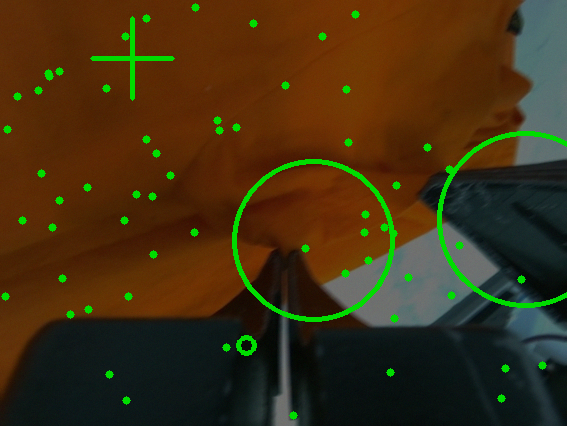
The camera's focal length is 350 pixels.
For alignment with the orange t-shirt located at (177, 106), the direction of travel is left.
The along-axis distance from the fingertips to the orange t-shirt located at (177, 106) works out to 1.8 centimeters.
